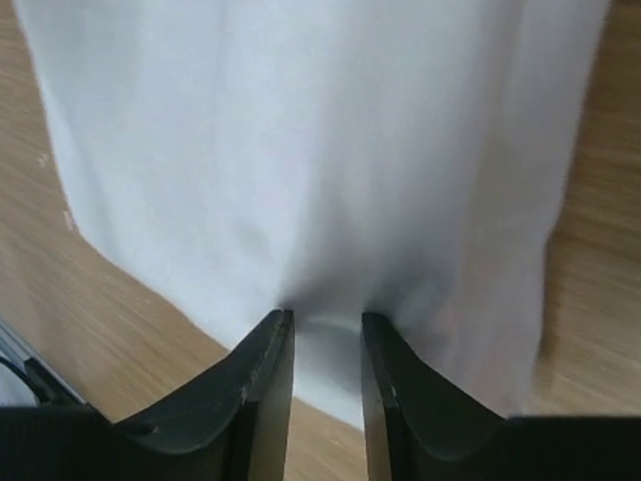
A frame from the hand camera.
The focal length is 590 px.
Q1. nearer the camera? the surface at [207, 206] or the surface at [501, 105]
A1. The nearer one is the surface at [501, 105].

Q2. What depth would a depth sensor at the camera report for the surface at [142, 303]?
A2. The depth is 0.367 m.

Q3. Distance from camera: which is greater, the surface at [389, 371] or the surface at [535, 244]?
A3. The surface at [535, 244] is further away.

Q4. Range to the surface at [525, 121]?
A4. 0.124 m or so.

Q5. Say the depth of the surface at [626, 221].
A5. Close to 0.138 m.

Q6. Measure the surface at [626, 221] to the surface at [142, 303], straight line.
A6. Around 0.296 m, point to point.

